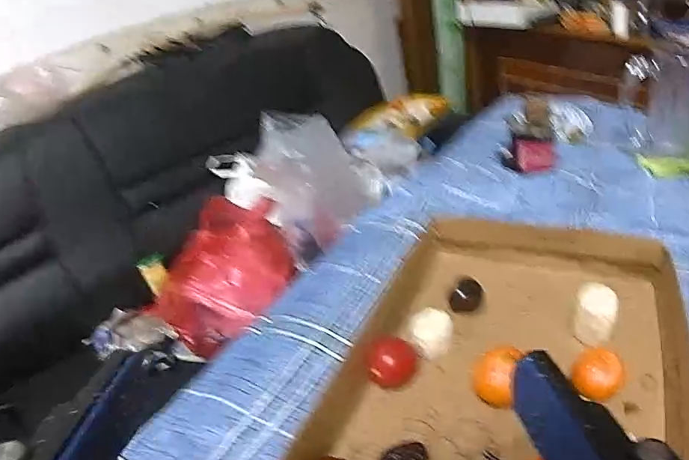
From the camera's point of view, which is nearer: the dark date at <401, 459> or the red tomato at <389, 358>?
dark date
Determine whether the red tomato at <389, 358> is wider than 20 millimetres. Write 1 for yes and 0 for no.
1
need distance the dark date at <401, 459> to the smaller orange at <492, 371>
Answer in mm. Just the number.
73
